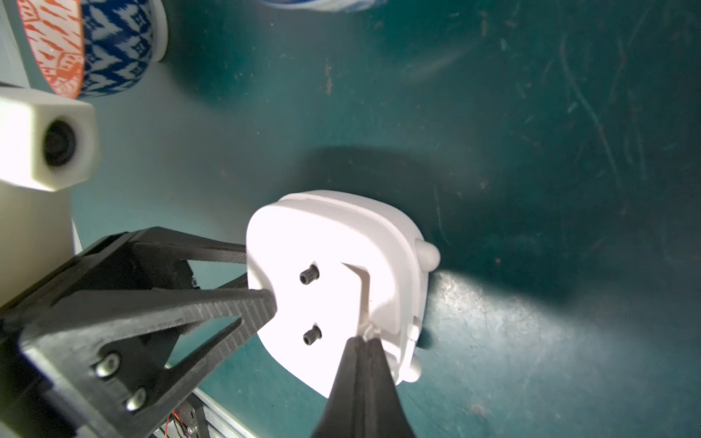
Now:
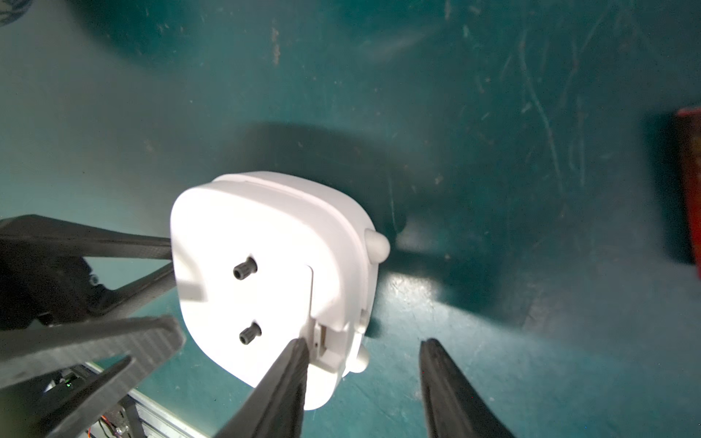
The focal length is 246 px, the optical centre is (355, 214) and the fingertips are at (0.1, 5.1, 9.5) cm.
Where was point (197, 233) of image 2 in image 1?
[269, 245]
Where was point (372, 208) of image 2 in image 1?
[419, 216]
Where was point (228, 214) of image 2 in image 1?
[294, 225]
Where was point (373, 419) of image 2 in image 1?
[427, 433]
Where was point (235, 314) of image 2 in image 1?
[300, 317]
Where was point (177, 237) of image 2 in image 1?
[250, 252]
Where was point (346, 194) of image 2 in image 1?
[396, 207]
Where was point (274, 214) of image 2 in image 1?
[334, 222]
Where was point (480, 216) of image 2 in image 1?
[530, 218]
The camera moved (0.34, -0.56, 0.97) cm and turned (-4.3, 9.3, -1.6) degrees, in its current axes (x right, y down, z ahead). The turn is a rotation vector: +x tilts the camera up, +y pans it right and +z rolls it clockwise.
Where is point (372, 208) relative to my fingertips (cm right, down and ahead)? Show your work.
Same point in image 1: (419, 216)
Lens distortion: small
Corrected for the turn = (419, 216) rotated by (4.3, -9.3, 1.6) degrees = (378, 199)
Parallax in y = 199 - 208 = -9 px, too small to triangulate
Depth ≈ 11.7 cm
Right of the camera = (x - centre x) × depth / focal length = (372 - 355) × 11.7 / 246 = 0.8 cm
Down from the camera = (y - centre y) × depth / focal length = (208 - 214) × 11.7 / 246 = -0.3 cm
From the fingertips = (right, down, depth) - fingertips = (0.8, -0.3, 11.7) - (0.1, 5.1, 9.5) = (0.7, -5.4, 2.2) cm
Would the fingertips close on that exact spot? no
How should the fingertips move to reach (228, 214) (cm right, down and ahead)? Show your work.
Same point in image 1: (294, 225)
Lens distortion: small, but non-square pixels can throw off triangulation
Depth ≈ 9.8 cm
Right of the camera = (x - centre x) × depth / focal length = (228 - 355) × 9.8 / 246 = -5.1 cm
Down from the camera = (y - centre y) × depth / focal length = (214 - 214) × 9.8 / 246 = 0.0 cm
From the fingertips = (right, down, depth) - fingertips = (-5.1, 0.0, 9.8) - (0.1, 5.1, 9.5) = (-5.2, -5.1, 0.3) cm
Would the fingertips close on that exact spot? no
